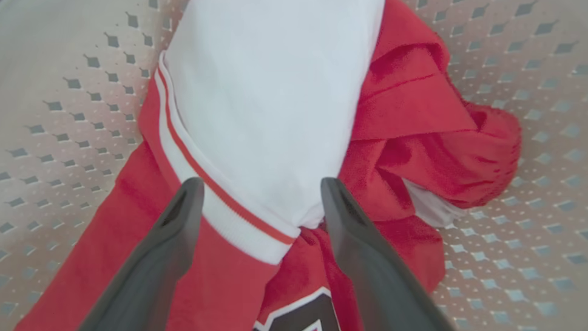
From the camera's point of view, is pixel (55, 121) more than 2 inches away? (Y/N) Y
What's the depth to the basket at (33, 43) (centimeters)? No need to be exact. 10 centimeters
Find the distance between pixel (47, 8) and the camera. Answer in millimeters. 98 millimeters
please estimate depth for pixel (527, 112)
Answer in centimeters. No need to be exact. 16 centimeters
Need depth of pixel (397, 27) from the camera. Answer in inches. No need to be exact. 5 inches
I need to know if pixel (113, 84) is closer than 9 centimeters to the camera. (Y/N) N
